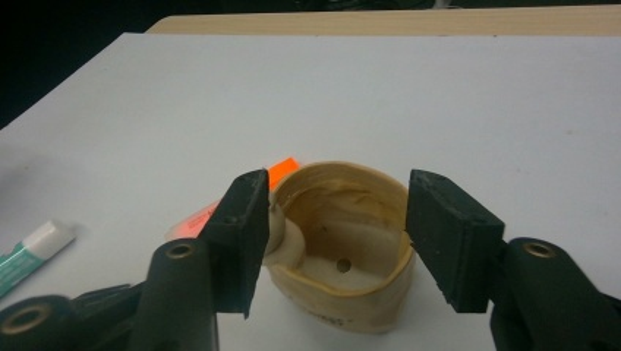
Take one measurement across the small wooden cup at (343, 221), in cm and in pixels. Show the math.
Actual size ≈ 8.2 cm
Opposite edges: (330, 323), (351, 164)
Size in pixels = √((351 − 330)² + (323 − 164)²) = 160 px
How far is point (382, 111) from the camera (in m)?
0.29
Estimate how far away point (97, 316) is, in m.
0.06
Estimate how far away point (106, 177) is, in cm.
33.1
